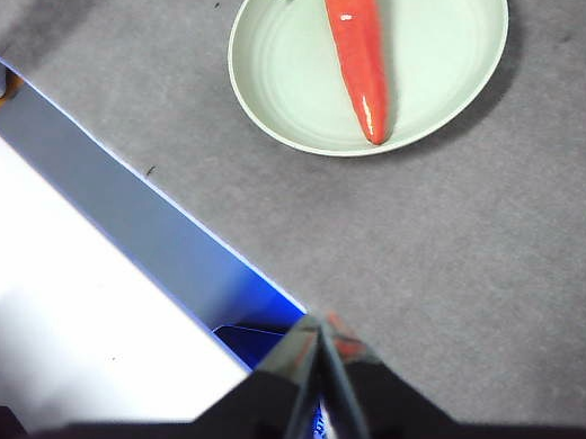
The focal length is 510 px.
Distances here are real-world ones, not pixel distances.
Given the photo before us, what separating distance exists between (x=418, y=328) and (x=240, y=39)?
0.833 ft

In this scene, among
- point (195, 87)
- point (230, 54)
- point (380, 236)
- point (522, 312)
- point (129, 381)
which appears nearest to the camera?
point (522, 312)

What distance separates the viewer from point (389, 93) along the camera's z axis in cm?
36.4

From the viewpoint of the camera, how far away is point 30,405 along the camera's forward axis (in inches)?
14.76

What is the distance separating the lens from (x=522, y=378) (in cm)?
27.8

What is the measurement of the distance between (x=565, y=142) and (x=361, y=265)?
0.496 feet

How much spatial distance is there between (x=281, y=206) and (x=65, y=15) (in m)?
0.299

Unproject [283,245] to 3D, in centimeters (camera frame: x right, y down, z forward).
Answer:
(-0.7, 1.8, 34.7)

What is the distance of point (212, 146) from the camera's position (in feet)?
1.286

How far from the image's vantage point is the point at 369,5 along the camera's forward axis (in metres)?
0.359

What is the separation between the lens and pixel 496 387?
280 mm

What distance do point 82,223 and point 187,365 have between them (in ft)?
0.489

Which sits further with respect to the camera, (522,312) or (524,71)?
(524,71)

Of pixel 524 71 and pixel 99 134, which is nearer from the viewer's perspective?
pixel 524 71

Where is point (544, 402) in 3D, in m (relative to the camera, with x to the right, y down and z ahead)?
(0.138, 0.100, 0.271)

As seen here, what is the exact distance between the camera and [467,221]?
31.7cm

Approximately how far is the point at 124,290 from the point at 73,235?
6.7 centimetres

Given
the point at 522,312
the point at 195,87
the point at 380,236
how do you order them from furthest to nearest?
the point at 195,87 > the point at 380,236 > the point at 522,312

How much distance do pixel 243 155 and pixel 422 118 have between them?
0.132m

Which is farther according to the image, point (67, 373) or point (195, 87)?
point (195, 87)

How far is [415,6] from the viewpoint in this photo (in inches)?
15.04

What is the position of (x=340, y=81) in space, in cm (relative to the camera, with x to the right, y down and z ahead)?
(3.6, -10.3, 37.8)

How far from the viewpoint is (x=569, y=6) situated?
1.143ft
